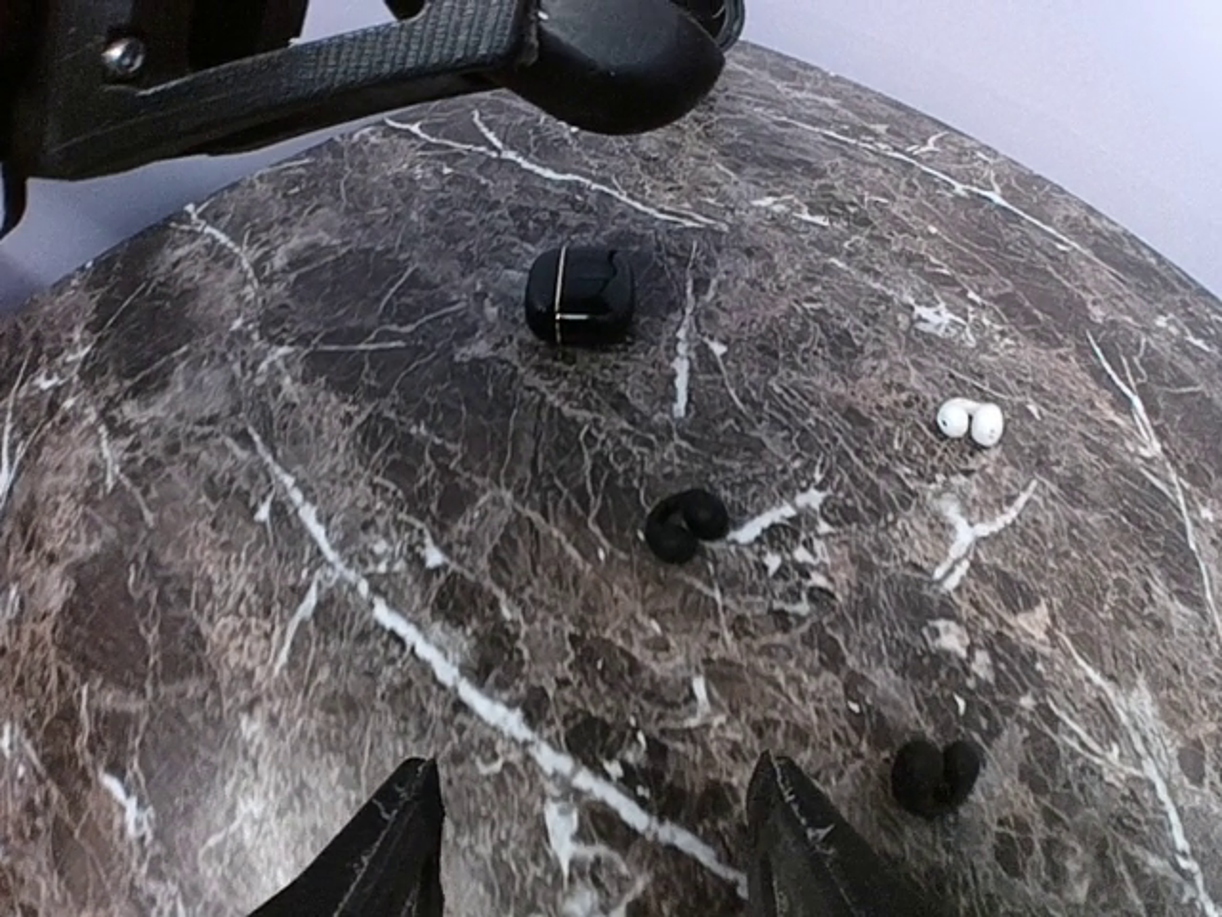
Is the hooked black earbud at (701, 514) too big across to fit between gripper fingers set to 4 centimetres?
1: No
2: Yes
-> 1
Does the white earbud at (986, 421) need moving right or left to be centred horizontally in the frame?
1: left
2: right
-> 1
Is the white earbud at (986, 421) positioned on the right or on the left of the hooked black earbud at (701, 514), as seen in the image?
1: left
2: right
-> 2
